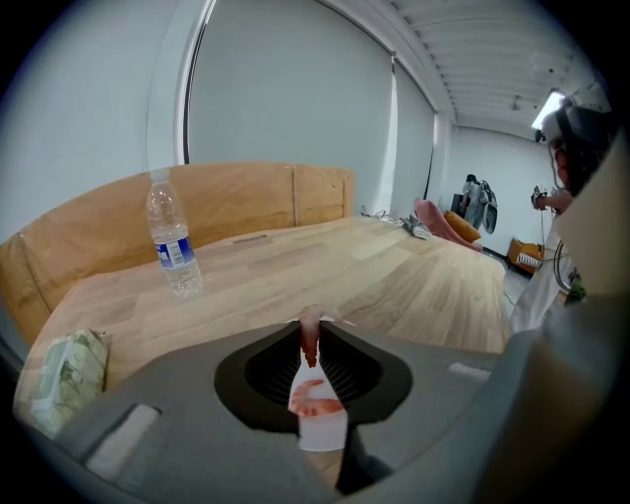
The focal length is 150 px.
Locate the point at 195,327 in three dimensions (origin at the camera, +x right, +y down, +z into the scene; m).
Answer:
(-0.181, 0.118, 0.175)

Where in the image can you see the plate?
(324, 434)

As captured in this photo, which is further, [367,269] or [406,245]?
[406,245]

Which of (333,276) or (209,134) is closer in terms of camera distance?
(333,276)

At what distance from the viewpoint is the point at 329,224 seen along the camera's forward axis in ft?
2.245

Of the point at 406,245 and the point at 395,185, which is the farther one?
the point at 395,185

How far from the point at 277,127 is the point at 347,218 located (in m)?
0.667

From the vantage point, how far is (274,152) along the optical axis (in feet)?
2.434

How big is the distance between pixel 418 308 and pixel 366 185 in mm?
1397

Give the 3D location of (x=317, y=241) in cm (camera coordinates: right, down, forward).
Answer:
(1.1, -2.7, 49.3)

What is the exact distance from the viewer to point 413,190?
7.014 ft

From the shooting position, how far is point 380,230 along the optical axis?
2.079 feet

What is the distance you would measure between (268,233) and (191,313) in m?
0.400

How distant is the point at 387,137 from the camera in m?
1.294

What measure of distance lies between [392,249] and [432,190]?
10.813ft

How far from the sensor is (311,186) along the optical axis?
680 millimetres

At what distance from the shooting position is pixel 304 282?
295 millimetres

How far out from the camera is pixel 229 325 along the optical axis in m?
0.190
